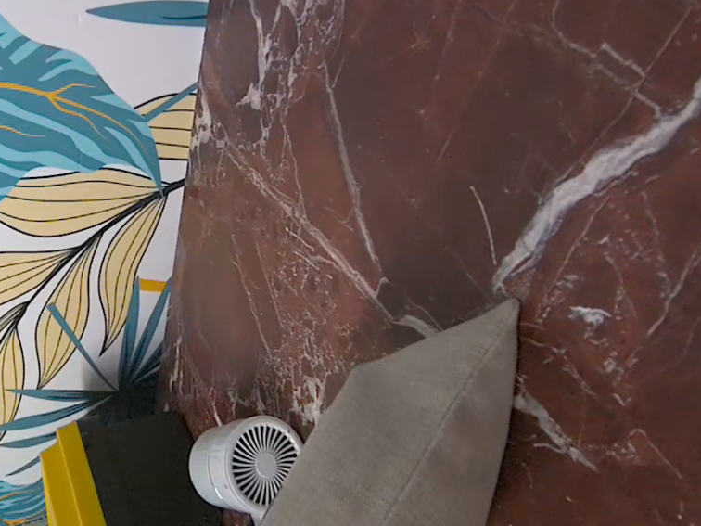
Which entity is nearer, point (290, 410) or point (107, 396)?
point (290, 410)

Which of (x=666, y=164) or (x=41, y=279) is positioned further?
(x=41, y=279)

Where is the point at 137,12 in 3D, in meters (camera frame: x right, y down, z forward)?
(-0.179, -0.200, 0.498)

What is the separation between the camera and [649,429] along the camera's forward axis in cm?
27.1

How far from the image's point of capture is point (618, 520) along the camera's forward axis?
0.290 meters

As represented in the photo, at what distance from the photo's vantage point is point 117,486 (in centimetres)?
65.7

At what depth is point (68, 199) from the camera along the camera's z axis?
0.585 meters

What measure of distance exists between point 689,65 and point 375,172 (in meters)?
0.159

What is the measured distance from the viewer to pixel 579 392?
290 millimetres

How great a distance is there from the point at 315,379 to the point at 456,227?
185 mm

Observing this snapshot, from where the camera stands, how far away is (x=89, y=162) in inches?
22.43

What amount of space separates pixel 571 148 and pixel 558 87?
22 mm

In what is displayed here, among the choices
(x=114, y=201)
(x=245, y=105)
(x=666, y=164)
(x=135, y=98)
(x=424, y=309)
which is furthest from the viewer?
(x=114, y=201)

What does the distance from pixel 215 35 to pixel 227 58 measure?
0.093 feet

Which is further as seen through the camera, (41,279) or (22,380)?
(22,380)

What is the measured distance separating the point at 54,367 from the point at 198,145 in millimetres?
378

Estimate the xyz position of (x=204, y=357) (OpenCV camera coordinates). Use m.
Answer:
(-0.159, 0.095, 0.662)

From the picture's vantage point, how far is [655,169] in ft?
0.812

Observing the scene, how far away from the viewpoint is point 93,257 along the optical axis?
0.654m

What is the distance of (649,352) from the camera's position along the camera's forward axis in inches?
10.39

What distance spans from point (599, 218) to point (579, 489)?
0.350ft

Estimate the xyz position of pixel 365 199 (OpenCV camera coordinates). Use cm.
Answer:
(0.4, -3.4, 37.7)

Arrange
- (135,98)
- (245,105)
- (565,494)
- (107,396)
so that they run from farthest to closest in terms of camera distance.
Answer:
(107,396), (135,98), (245,105), (565,494)
